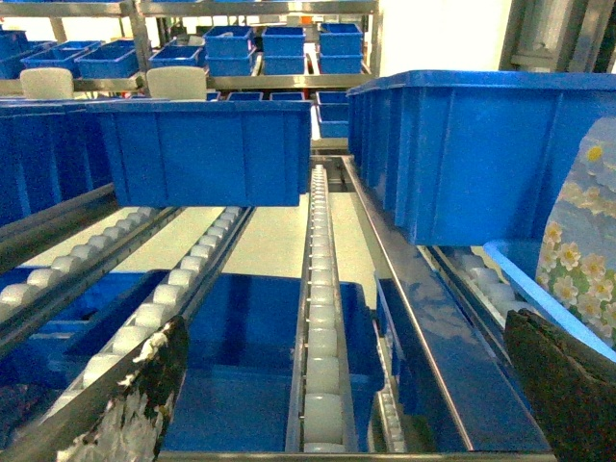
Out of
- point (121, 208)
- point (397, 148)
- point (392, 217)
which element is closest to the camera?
point (397, 148)

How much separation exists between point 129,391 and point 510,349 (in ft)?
0.302

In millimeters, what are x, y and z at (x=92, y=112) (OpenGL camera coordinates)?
(-351, 196, -596)

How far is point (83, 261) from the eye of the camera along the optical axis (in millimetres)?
453

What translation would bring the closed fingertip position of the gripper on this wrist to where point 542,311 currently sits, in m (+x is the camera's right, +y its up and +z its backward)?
(0.148, -0.029, -0.170)

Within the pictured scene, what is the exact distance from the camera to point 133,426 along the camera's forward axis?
0.074 m

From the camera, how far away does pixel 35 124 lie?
0.531 metres

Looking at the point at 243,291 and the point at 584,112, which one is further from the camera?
the point at 243,291

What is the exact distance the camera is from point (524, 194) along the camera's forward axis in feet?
1.269

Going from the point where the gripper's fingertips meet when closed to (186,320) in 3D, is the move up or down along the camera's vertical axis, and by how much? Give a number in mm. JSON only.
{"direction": "down", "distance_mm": 61}

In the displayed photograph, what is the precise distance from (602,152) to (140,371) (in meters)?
0.320

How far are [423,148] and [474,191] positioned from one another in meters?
0.071

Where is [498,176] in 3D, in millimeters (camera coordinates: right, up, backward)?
(176, 60, -380)

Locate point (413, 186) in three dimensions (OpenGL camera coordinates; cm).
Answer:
(9.4, 5.1, -38.6)

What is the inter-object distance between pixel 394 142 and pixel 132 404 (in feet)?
1.331

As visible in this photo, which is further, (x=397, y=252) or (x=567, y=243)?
(x=397, y=252)

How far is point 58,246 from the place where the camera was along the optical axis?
660 mm

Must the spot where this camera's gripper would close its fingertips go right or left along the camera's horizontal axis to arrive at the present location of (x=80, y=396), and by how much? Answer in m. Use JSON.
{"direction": "left", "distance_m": 0.052}

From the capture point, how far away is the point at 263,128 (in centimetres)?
60.3

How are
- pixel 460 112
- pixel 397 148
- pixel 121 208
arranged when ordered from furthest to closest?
pixel 121 208
pixel 397 148
pixel 460 112

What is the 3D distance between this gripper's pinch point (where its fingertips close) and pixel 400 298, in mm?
217

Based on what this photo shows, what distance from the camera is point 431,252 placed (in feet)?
1.664

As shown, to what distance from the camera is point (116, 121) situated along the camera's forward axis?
59.4 centimetres

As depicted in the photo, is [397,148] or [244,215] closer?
[397,148]

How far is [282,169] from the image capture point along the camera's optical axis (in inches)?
24.77

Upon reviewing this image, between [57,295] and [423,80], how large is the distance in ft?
1.407
